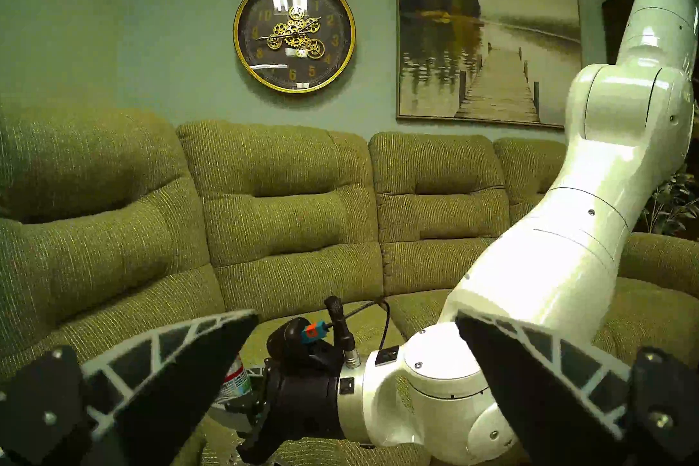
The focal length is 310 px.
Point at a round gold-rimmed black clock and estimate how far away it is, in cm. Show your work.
Position in the image: (292, 22)
Opposite edges: (233, 33), (355, 33)
Apparent span = 355 - 233 = 122 px
Actual span ~ 58.9 cm
Distance from the camera = focal length * actual span / apparent span = 310 * 58.9 / 122 = 149.7 cm
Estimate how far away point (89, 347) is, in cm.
50.7
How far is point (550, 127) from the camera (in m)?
1.765
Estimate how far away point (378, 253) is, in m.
1.239
